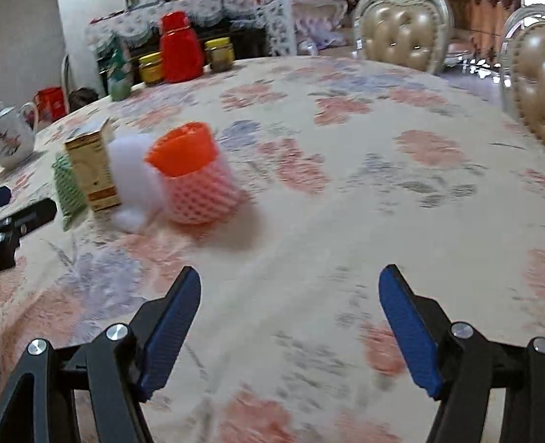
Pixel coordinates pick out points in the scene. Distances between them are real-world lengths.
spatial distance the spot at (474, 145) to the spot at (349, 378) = 36.2 centimetres
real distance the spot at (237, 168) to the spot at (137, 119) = 41.5 centimetres
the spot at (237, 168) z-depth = 37.4 centimetres
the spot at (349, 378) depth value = 15.9 centimetres
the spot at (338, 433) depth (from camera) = 13.4 centimetres
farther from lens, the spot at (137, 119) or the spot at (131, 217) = the spot at (137, 119)
